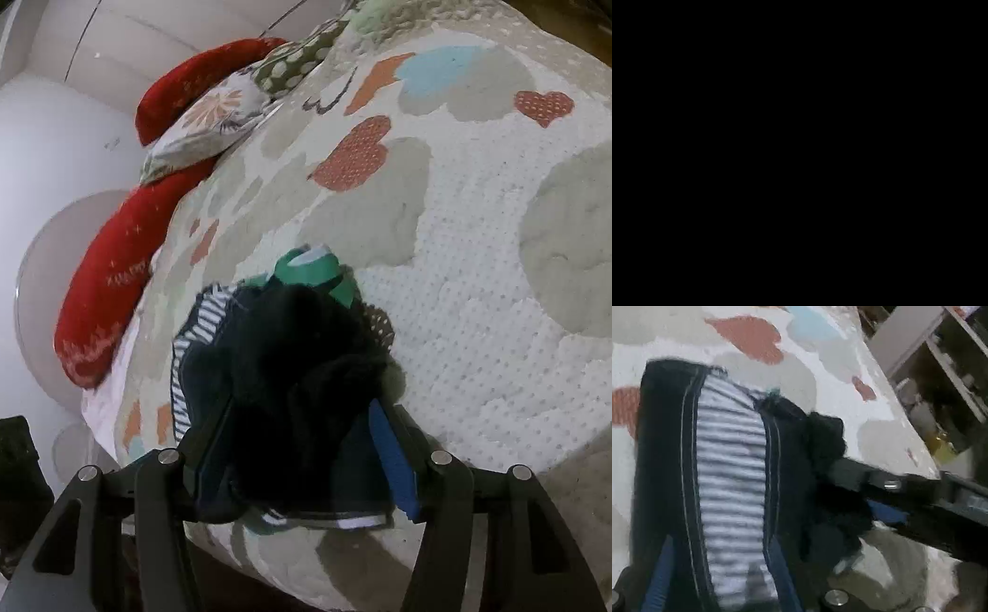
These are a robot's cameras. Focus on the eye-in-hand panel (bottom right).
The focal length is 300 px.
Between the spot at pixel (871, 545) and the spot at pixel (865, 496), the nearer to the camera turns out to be the spot at pixel (865, 496).
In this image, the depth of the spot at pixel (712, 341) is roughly 28 centimeters.
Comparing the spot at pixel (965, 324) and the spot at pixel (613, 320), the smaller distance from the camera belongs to the spot at pixel (613, 320).
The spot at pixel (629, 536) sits 15 centimeters from the camera.
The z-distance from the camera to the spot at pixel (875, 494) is 17 centimeters.
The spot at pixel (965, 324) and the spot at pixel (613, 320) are 150 centimeters apart.
